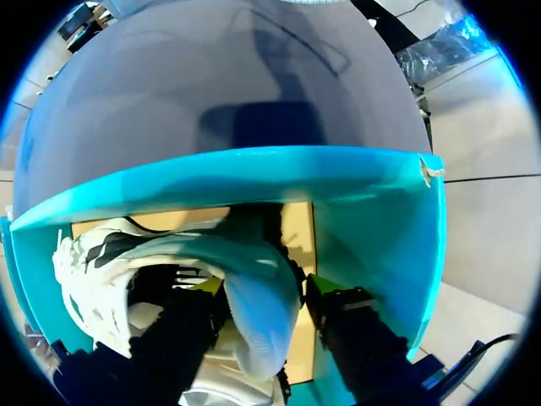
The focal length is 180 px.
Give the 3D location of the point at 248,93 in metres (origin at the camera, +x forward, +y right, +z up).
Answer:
(0.171, -0.023, 0.128)

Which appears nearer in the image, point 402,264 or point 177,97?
point 402,264

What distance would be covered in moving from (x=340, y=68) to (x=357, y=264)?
0.248 m

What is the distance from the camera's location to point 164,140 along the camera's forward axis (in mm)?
165

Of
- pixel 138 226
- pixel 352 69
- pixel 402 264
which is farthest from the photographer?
pixel 352 69

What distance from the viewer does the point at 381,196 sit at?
0.224 feet

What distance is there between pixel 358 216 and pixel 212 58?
0.248 meters

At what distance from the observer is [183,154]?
0.549 ft

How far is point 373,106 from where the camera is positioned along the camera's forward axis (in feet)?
0.605

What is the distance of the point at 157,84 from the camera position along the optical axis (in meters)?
0.161

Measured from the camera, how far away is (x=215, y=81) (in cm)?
16.8

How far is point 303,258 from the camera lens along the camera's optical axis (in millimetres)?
173

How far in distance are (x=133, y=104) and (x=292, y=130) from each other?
21.5cm

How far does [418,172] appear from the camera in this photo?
0.041 metres

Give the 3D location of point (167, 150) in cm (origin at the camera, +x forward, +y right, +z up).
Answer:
(16.6, -11.0, 6.2)

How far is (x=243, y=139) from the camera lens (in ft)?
0.565

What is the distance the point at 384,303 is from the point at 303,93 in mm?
213

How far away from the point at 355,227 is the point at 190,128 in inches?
7.13

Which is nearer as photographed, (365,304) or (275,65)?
(365,304)

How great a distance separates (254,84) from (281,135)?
0.075 meters

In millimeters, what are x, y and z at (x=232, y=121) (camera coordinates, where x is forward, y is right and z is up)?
(171, -39, 91)

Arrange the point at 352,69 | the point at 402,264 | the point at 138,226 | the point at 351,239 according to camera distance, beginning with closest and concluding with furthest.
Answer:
1. the point at 402,264
2. the point at 351,239
3. the point at 138,226
4. the point at 352,69
